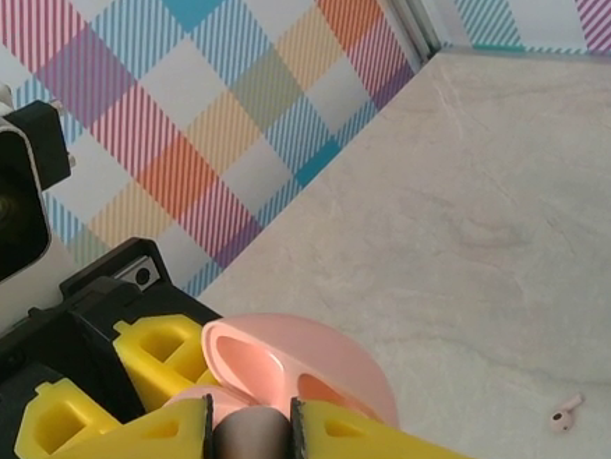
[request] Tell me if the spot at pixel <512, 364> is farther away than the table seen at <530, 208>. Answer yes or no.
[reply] No
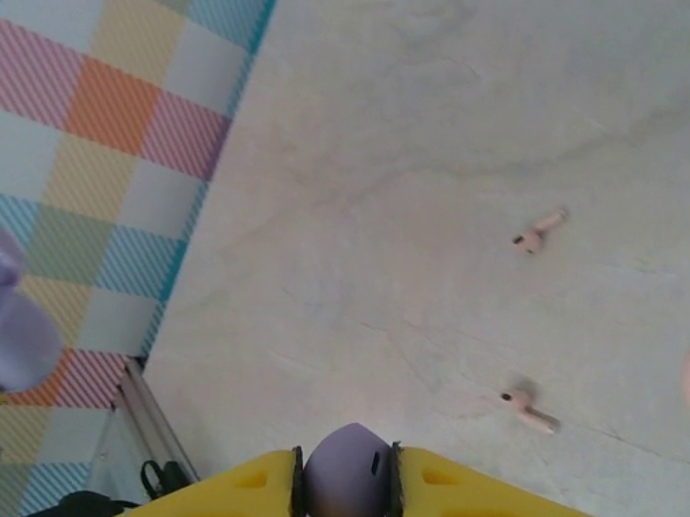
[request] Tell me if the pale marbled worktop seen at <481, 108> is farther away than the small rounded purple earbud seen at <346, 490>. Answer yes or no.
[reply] Yes
